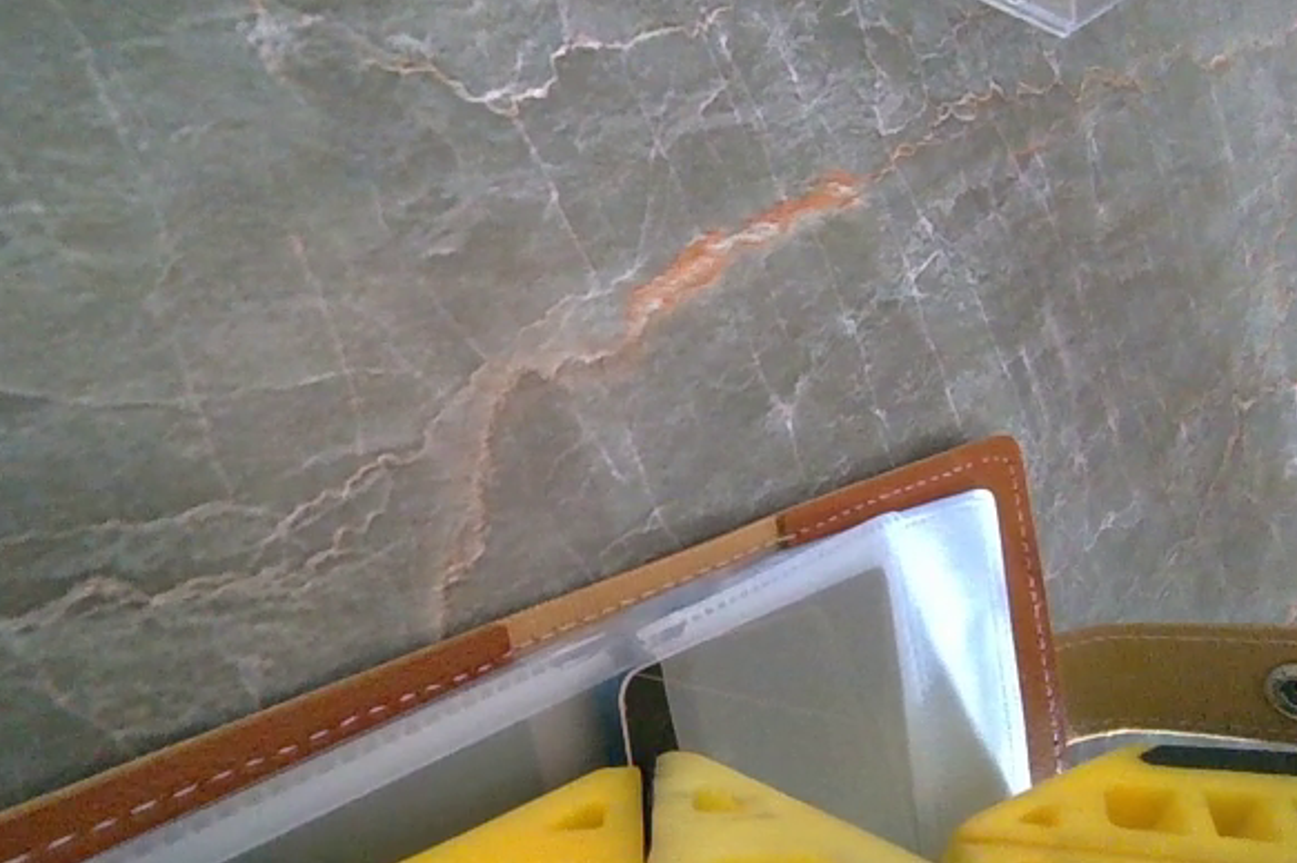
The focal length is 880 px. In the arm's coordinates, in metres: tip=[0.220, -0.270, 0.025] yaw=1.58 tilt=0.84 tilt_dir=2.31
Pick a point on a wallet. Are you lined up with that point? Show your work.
Wallet: pixel (864, 635)
Going straight down, the gripper lands at: (584, 778)
Gap right in the picture ≈ 0.047 m
Gap up in the picture ≈ 0.014 m
Picture right, in the arm's axes = (cos(yaw), sin(yaw)) = (cos(1.58), sin(1.58)) = (-0.009, 1.000)
Picture up, in the arm's axes = (-sin(yaw), cos(yaw)) = (-1.000, -0.009)
Move = gap right · picture right + gap up · picture up = 0.047 · (-0.009, 1.000) + 0.014 · (-1.000, -0.009) = (-0.014, 0.047) m
Target = tip + move = (0.220, -0.270) + (-0.014, 0.047) = (0.206, -0.223) m
Length of the move = √((-0.014)² + 0.047²) = 0.049 m
Lined up (within 0.02 m)? 0.049 ≥ 0.02, so no
